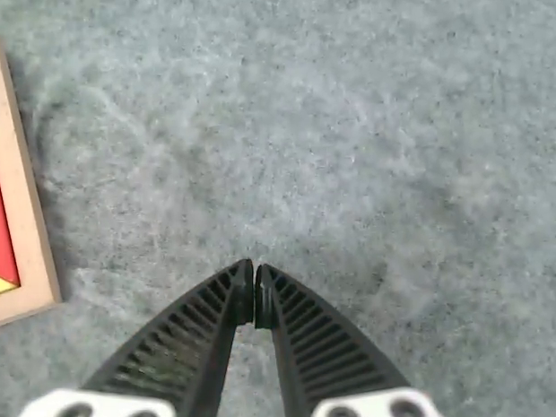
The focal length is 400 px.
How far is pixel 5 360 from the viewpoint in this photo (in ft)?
0.504

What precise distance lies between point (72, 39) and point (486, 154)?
210 mm

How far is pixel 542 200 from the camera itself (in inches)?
7.68

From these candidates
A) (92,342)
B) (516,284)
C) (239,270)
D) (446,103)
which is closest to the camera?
(239,270)

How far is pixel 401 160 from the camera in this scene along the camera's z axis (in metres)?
0.193

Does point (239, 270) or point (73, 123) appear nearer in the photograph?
point (239, 270)

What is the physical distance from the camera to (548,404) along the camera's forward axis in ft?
0.552

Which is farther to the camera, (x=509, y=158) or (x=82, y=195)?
(x=509, y=158)

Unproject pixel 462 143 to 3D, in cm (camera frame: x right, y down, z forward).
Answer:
(9.1, -3.2, 19.9)

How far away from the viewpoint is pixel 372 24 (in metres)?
0.214

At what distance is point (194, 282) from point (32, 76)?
0.123 m

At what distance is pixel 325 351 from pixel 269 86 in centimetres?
14.3

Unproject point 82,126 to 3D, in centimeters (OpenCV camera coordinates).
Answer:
(-8.7, -3.7, 18.4)

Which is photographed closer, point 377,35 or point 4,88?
point 4,88

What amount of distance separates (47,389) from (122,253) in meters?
0.056

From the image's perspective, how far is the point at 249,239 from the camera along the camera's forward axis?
0.574 ft

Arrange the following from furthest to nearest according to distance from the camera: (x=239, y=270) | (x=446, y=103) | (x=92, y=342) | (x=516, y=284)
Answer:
(x=446, y=103)
(x=516, y=284)
(x=92, y=342)
(x=239, y=270)

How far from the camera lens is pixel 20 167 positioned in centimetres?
16.9

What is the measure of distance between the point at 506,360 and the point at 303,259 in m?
0.096

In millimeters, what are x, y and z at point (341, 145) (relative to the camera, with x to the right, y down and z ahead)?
(30, -30, 193)

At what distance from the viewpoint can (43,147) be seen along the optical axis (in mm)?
179

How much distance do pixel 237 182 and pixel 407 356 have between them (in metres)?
0.104

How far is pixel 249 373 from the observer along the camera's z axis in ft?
0.523
